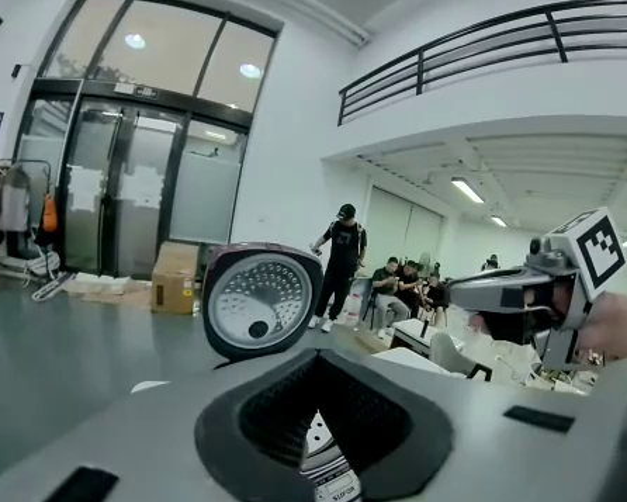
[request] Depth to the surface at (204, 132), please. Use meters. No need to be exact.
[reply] About 2.59 m.
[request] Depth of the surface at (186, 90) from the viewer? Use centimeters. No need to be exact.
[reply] The camera is 227 cm from the surface at (186, 90).
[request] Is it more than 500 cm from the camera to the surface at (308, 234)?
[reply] no
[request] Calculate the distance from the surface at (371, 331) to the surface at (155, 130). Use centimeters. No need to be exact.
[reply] ~432 cm
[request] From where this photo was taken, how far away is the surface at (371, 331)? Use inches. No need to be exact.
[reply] Estimated at 126 in.
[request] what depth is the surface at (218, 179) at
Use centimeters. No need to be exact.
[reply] I'd estimate 283 cm.
